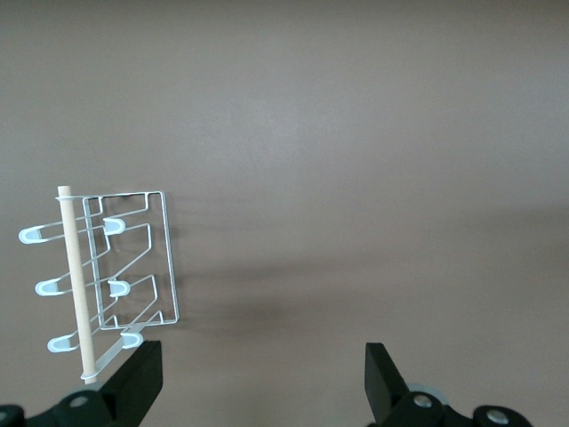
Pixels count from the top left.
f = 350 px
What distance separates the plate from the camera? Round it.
I can't spot any plate.
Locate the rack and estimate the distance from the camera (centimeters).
[166, 259], 58 cm
